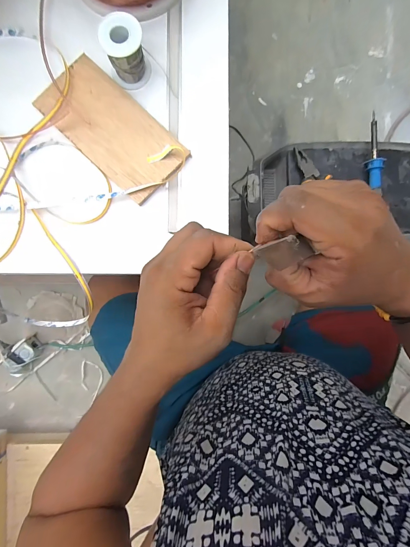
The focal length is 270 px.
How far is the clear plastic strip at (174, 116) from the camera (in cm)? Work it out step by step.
Opposite edges: (174, 7), (174, 232)
Real size ~ 29.6 cm
Size in pixels = 232 - 7 = 225 px
Distance = focal length * real size / size in pixels = 270 * 29.6 / 225 = 35.5 cm
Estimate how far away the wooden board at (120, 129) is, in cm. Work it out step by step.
Opposite edges: (48, 86), (156, 189)
Real size ~ 19.1 cm
Size in pixels = sqrt((156 - 48)**2 + (189 - 86)**2) = 149 px
Distance = focal length * real size / size in pixels = 270 * 19.1 / 149 = 34.6 cm
